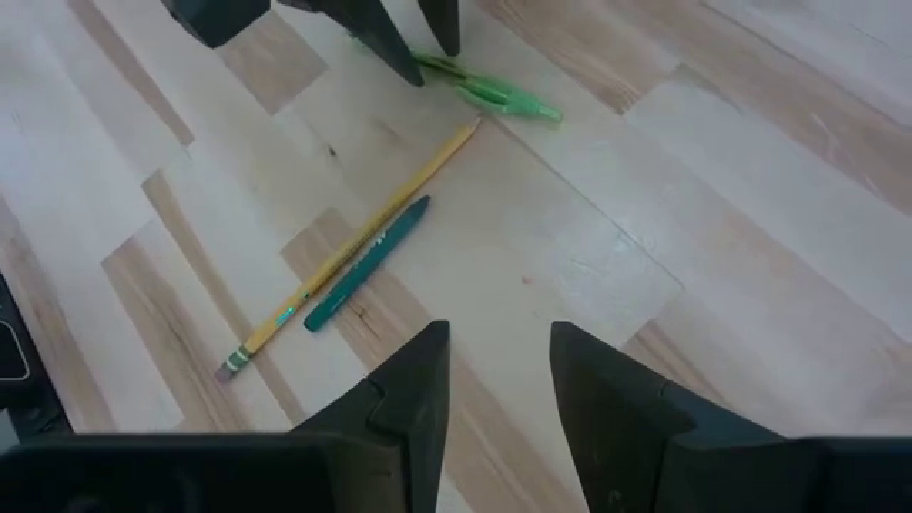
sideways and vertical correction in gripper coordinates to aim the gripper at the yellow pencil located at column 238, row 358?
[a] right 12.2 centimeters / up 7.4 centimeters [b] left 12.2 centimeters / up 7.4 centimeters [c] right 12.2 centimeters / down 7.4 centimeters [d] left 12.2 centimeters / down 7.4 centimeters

d

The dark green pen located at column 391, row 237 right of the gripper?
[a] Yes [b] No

b

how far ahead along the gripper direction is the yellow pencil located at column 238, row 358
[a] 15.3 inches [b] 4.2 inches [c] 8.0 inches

b

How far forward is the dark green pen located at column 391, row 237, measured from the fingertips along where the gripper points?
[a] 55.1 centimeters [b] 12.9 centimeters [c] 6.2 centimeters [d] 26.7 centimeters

b

